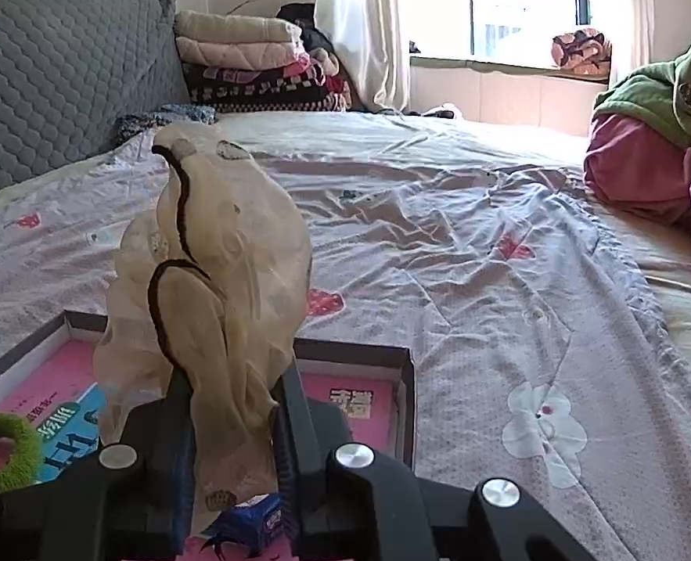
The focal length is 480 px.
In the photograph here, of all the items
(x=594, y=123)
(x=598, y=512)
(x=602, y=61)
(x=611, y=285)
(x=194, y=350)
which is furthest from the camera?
(x=602, y=61)

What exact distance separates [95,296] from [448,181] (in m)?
0.613

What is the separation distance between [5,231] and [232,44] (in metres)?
1.474

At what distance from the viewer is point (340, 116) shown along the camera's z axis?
164.2cm

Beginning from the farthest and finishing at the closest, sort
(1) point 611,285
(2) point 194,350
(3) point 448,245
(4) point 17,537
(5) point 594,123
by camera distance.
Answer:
(5) point 594,123, (3) point 448,245, (1) point 611,285, (2) point 194,350, (4) point 17,537

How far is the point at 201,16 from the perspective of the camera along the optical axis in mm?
1713

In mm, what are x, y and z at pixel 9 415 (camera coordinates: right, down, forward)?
(-218, 97, 256)

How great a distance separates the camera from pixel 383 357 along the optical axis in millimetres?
359

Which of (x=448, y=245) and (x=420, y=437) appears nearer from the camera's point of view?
(x=420, y=437)

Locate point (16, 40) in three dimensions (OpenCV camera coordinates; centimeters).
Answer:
(-77.4, -58.5, 85.2)

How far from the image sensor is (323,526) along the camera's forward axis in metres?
0.068

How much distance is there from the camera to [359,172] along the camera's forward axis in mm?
861

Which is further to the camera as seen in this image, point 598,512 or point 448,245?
point 448,245

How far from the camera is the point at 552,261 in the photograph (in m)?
0.553

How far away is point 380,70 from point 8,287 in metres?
2.430

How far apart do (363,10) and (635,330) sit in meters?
2.499

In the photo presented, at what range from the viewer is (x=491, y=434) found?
0.313 m

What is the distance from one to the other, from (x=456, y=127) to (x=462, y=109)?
138.1 cm

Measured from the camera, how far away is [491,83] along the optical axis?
2.649 m

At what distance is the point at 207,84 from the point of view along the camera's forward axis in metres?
1.821

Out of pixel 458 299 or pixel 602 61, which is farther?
pixel 602 61

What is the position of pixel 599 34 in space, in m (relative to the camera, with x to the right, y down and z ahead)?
(1.670, -1.430, 2.404)

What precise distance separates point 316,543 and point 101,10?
163.8 centimetres
